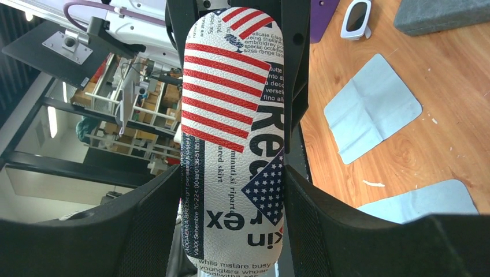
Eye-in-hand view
<question>How far off is the pale blue cloth at (375, 106) from whoever took this picture? Measure in m. Roughly is fine. Leave out the unit.</question>
<answer>0.37</answer>
<question>distance the grey case at (426, 17) and the pale blue cloth at (375, 106)
Measure in m. Roughly is fine. Leave out the unit.</question>
<answer>0.12</answer>
<question>Estimate the pale blue cloth at (375, 106)'s real width, not how big it looks in the image. Measure in m. Roughly is fine. Leave out the unit.</question>
<answer>0.13</answer>
